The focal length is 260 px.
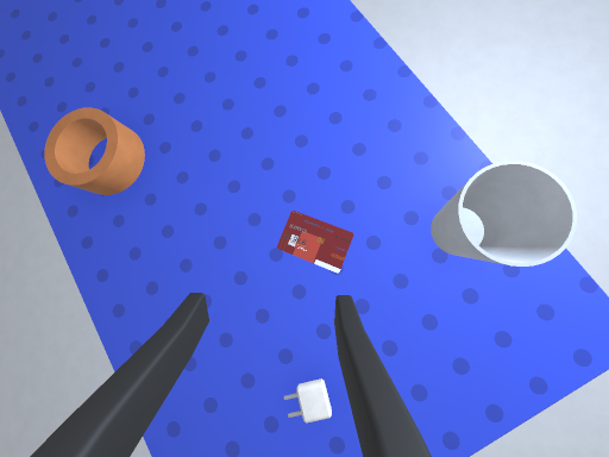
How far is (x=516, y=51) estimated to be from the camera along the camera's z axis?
108.7cm

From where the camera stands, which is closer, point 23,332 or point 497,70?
point 497,70

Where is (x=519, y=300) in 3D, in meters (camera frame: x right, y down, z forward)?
(0.242, 0.081, 0.296)

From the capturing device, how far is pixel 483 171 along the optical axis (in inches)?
8.63

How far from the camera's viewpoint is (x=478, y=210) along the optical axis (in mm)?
303

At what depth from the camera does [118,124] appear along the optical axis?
13.80 inches

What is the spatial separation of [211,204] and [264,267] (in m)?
0.115

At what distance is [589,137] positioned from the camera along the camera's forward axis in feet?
3.294

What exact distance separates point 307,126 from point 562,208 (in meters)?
0.280

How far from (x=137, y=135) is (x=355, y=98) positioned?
320 mm

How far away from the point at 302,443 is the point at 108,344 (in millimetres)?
278

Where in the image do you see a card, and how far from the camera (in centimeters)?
(315,240), 33.4 centimeters

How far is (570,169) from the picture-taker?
99.6cm

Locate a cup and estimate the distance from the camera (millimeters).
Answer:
(508, 216), 270 millimeters

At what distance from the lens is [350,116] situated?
0.353 metres

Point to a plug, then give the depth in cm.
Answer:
[312,401], 29.4 cm

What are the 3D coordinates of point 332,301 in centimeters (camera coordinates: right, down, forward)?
(3.4, 8.9, 32.2)

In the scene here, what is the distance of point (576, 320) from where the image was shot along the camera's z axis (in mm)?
286

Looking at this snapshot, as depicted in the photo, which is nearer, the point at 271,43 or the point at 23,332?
the point at 271,43

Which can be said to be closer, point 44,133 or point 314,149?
point 314,149
